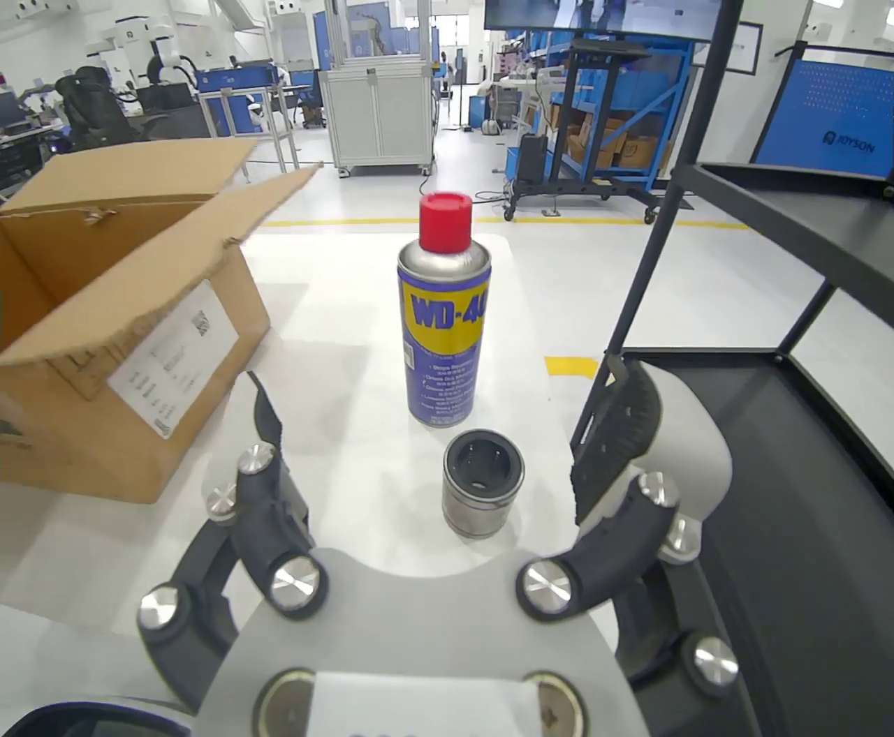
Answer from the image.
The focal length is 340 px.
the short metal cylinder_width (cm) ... 4.8
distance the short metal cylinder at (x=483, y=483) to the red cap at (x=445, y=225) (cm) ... 16.5
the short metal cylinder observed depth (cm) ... 21.9
